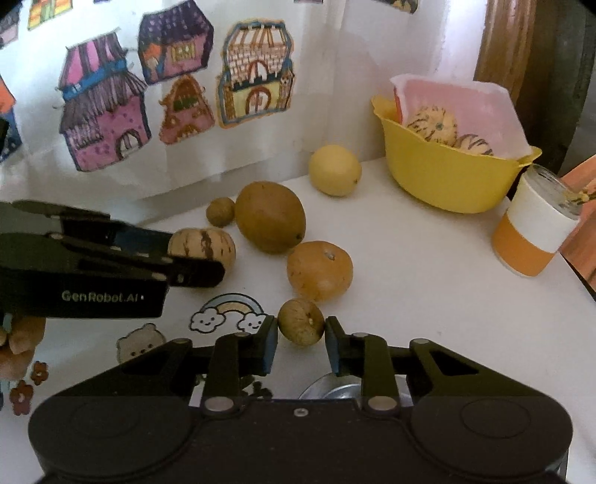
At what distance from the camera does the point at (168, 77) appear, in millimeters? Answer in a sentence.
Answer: The camera sees the point at (168, 77) at a depth of 164 millimeters.
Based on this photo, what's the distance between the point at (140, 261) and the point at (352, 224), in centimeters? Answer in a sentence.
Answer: Between the point at (140, 261) and the point at (352, 224), the distance is 21 centimeters.
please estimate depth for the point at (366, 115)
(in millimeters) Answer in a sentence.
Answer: The point at (366, 115) has a depth from the camera of 328 millimeters.
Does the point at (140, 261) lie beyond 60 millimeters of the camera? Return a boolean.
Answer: True
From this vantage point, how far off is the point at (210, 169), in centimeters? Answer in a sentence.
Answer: The point at (210, 169) lies at roughly 25 centimeters from the camera.
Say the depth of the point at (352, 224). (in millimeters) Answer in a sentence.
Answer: Relative to the camera, the point at (352, 224) sits at a depth of 273 millimeters.
